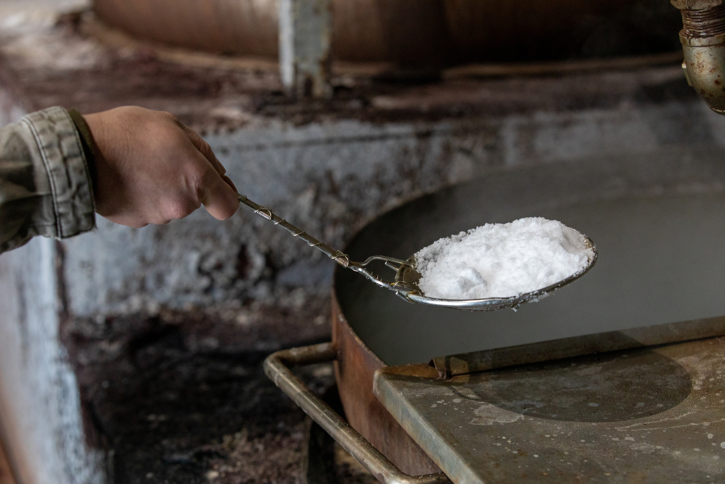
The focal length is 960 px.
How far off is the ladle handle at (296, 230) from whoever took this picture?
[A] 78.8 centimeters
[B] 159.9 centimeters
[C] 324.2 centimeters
A
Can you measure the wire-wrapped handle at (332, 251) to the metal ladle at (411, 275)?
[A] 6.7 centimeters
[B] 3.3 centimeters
A
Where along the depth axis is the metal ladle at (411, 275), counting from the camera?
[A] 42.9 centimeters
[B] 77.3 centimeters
B
